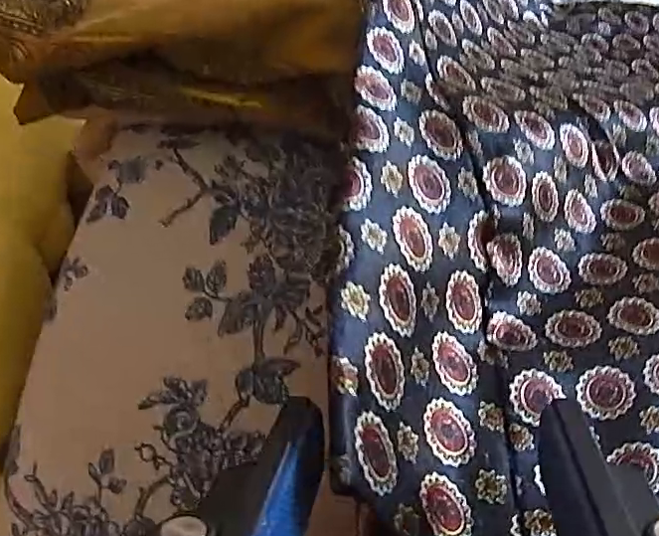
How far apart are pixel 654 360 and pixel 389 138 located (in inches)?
3.69

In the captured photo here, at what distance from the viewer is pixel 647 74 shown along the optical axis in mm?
244

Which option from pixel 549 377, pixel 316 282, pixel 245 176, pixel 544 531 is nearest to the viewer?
pixel 544 531

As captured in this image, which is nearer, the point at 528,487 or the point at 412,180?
the point at 528,487

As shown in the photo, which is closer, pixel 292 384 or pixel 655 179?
pixel 292 384

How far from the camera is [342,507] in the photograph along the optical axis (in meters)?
0.13

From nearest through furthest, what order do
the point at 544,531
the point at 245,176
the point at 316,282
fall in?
the point at 544,531, the point at 316,282, the point at 245,176

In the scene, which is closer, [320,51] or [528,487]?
[528,487]

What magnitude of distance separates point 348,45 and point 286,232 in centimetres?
6.5

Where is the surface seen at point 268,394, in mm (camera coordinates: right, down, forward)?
(-16, 32, 152)

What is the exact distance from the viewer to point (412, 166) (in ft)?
0.53

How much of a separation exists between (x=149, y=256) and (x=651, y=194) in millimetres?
170

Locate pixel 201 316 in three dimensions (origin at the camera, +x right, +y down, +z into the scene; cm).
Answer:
(-3.6, 1.4, 16.9)

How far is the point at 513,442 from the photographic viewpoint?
132 mm

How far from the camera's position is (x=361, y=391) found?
12.0 centimetres

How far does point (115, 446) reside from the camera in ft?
0.46

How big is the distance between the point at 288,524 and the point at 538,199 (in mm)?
127

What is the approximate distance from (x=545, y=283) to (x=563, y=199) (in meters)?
0.03

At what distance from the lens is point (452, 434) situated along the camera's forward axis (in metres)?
0.13

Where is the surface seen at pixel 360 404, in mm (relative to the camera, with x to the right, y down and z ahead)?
(6, 27, 118)

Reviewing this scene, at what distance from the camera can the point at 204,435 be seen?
0.474 feet

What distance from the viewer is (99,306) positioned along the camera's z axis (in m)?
0.17
